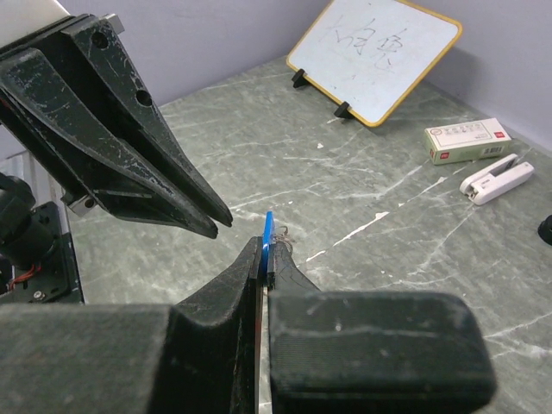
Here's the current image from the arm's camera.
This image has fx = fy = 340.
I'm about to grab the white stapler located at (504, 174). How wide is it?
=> 1.7 in.
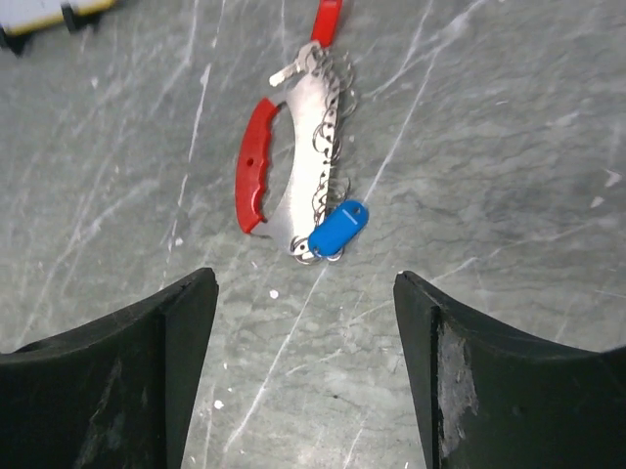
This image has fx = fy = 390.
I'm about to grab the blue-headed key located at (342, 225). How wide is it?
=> 0.9 in.
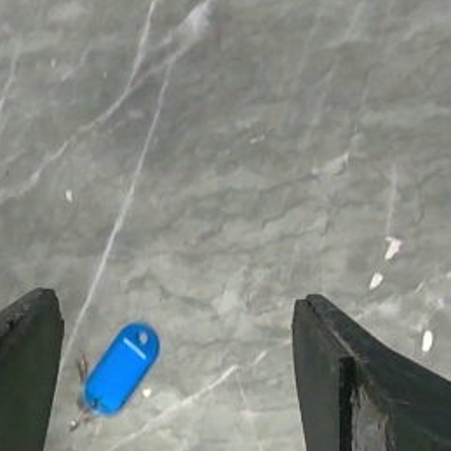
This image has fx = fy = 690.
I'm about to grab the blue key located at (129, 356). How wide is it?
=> 0.8 in.
